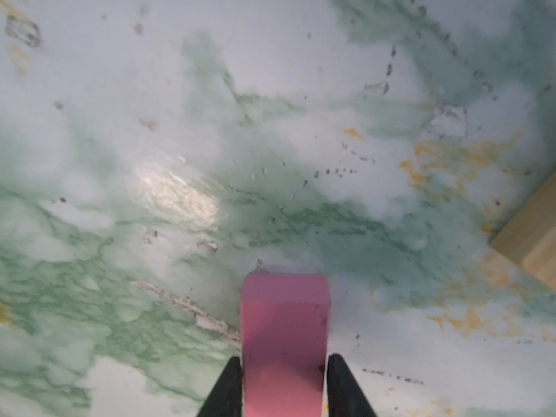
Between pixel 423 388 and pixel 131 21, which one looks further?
pixel 423 388

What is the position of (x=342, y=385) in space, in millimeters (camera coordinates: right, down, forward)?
(18, 48, 77)

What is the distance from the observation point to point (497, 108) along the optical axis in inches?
3.21

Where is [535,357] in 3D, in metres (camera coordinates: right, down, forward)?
(0.105, 0.057, 0.110)

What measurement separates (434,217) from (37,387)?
0.173m

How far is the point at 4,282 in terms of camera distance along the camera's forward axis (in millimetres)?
99

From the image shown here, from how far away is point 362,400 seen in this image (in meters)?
0.071

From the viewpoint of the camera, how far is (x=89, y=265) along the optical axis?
0.318ft

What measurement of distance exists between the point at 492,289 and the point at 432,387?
0.048m

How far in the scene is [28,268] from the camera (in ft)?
0.320

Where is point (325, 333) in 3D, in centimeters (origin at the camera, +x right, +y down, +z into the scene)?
(1.6, 3.8, 8.7)

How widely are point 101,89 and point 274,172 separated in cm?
5.5

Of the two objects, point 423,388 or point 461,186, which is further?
point 423,388

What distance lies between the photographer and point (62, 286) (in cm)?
10.0

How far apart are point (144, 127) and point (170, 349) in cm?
8.1

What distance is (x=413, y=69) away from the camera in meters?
0.078

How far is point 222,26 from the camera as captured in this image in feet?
0.247

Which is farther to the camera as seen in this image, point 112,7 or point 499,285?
point 499,285

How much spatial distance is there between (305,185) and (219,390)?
0.200 feet

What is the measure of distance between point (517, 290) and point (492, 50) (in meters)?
0.079

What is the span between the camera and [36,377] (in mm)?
113
